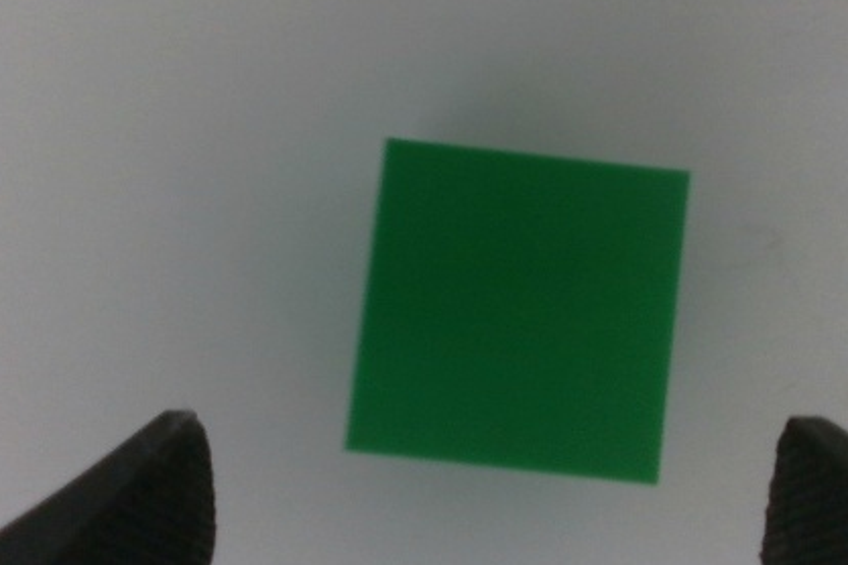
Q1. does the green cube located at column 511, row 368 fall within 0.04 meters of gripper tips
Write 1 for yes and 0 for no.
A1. 1

